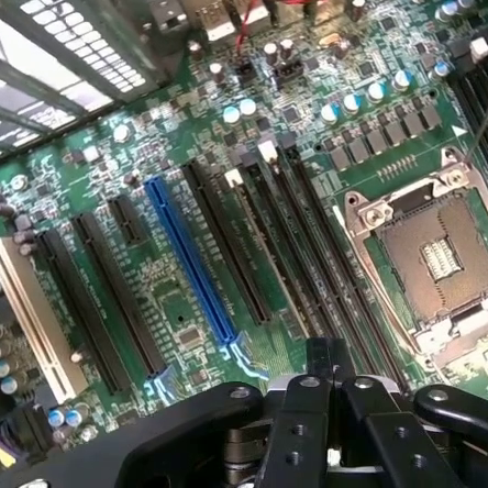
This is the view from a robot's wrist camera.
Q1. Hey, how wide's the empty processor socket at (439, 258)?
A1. I'd put it at 0.048 m.

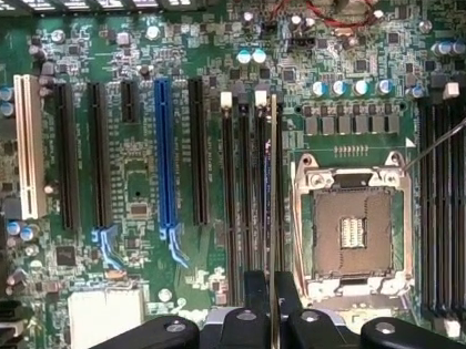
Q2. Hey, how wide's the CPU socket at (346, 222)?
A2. I'd put it at 0.077 m.

